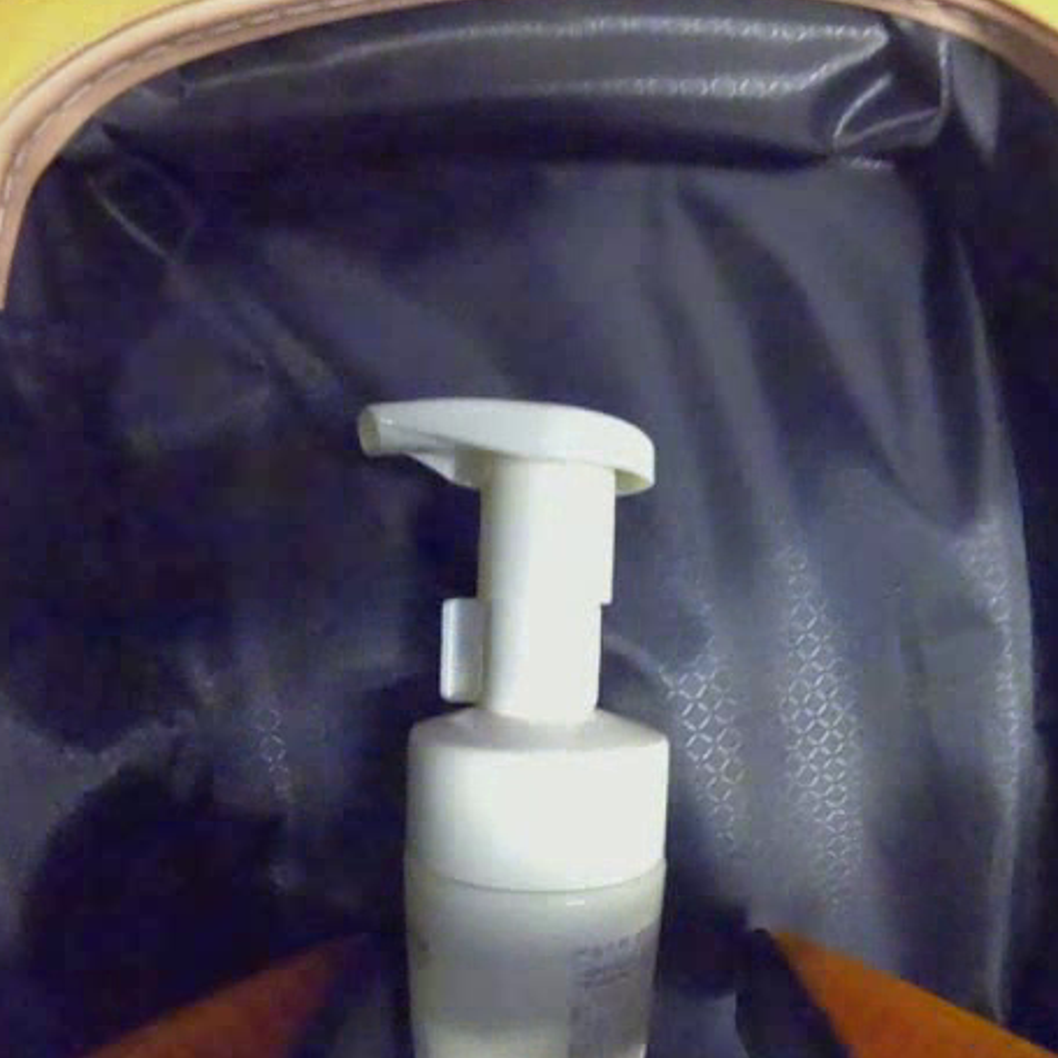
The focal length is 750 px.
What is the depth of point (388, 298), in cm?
14.1
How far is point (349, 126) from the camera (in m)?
0.122
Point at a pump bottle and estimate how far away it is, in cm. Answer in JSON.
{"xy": [534, 875], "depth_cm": 10.1}
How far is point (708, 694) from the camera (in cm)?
14.4
